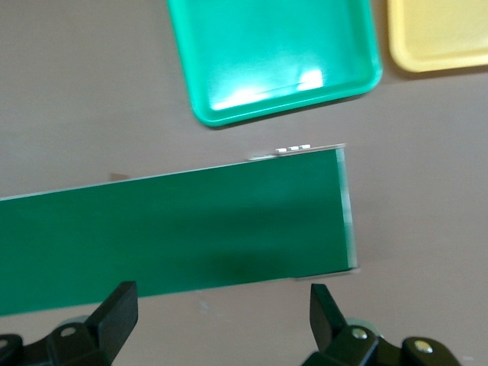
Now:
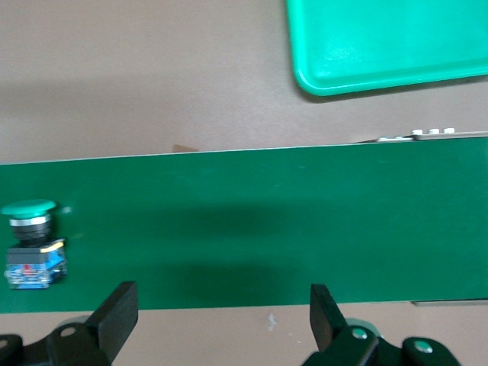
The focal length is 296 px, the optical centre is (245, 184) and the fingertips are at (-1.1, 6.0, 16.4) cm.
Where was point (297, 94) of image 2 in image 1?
[201, 125]
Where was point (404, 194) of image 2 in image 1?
[276, 197]
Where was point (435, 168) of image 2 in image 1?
[296, 176]
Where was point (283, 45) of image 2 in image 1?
[185, 88]
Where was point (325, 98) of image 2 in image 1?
[221, 127]
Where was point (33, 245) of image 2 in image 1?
out of view
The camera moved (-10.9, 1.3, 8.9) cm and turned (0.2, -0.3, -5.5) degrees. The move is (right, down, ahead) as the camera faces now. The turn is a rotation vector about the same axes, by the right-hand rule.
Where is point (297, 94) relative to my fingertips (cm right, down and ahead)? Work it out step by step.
Match in image 1: (201, 125)
Lens distortion: small
Without the rotation = (201, 125) rotated by (-0.2, 0.3, 5.5) degrees = (208, 122)
Parallax in x = 208 - 297 = -89 px
Pixels from centre = 208 - 245 = -37 px
Depth = (focal length * move right - pixels from centre * move ahead) / parallax = (296 * (-10.9) - (-37) * 8.9) / (-89) = (-3226.4 - (-329.3)) / (-89) = -2897.1 / (-89) = 32.6 cm
Right of the camera = (x - centre x) * depth / focal length = (297 - 245) * 32.6 / 296 = 5.7 cm
Down from the camera = (y - centre y) * depth / focal length = (94 - 184) * 32.6 / 296 = -9.9 cm
Offset = (right, down, depth) - fingertips = (5.7, -9.9, 32.6) - (-1.1, 6.0, 16.4) = (6.8, -15.9, 16.2) cm
Between the fingers? no
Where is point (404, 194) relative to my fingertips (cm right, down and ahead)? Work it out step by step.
Match in image 1: (276, 197)
Lens distortion: small
Without the rotation = (276, 197) rotated by (-0.2, 0.3, 5.5) degrees = (276, 201)
Parallax in x = 276 - 404 = -128 px
Pixels from centre = 276 - 245 = 31 px
Depth = (focal length * move right - pixels from centre * move ahead) / parallax = (296 * (-10.9) - 31 * 8.9) / (-128) = (-3226.4 - 275.9) / (-128) = -3502.3 / (-128) = 27.4 cm
Right of the camera = (x - centre x) * depth / focal length = (404 - 245) * 27.4 / 296 = 14.7 cm
Down from the camera = (y - centre y) * depth / focal length = (194 - 184) * 27.4 / 296 = 0.9 cm
Offset = (right, down, depth) - fingertips = (14.7, 0.9, 27.4) - (-1.1, 6.0, 16.4) = (15.8, -5.1, 11.0) cm
Between the fingers? no
